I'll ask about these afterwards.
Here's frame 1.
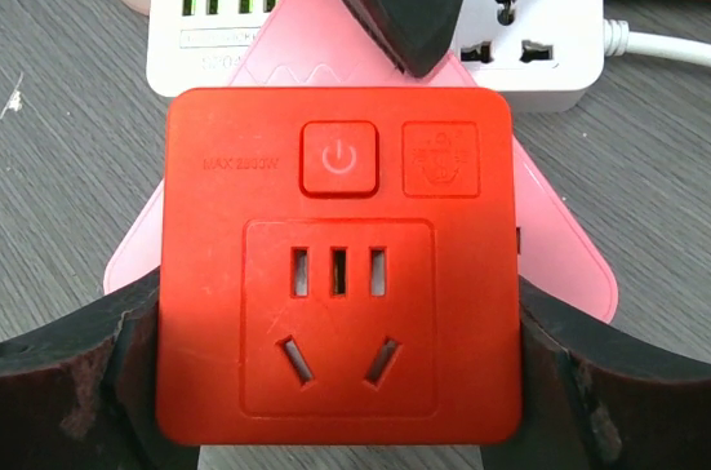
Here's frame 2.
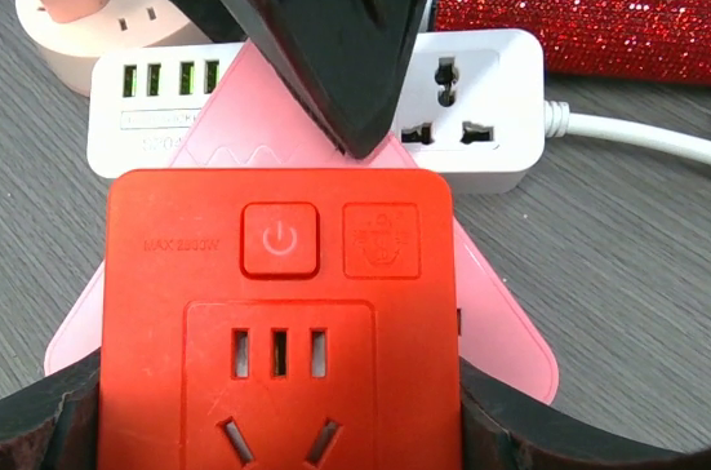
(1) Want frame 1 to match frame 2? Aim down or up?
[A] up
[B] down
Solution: [A]
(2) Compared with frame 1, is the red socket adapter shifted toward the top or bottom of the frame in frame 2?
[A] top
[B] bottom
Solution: [B]
